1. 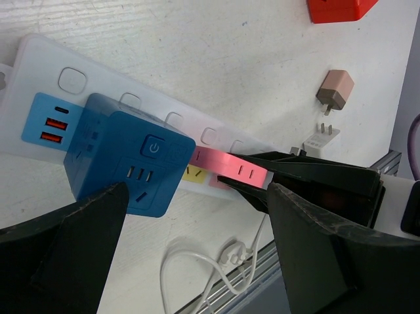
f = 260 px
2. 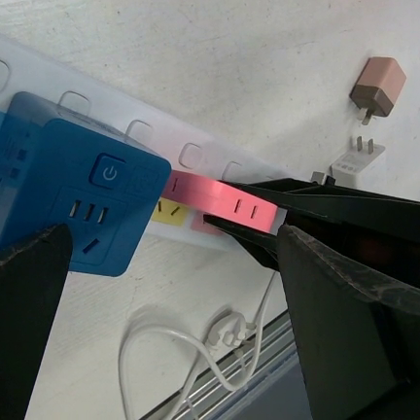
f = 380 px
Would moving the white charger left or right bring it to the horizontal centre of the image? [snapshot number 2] Left
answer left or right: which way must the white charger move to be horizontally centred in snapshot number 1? Left
